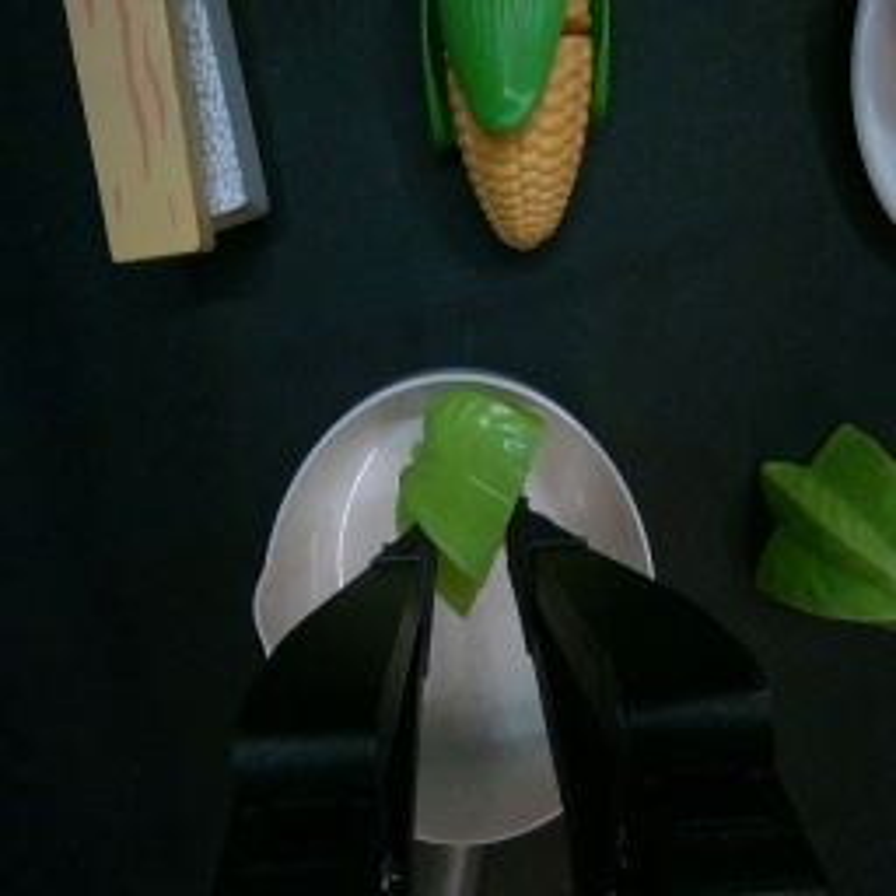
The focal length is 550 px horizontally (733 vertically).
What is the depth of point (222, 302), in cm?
18.3
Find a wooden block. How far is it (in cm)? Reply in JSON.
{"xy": [131, 68], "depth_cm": 13.7}
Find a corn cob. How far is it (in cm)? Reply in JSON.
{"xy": [523, 180], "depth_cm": 14.1}
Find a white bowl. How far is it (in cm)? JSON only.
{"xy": [488, 771], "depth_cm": 19.3}
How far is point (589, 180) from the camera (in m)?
0.17
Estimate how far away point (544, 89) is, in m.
0.13
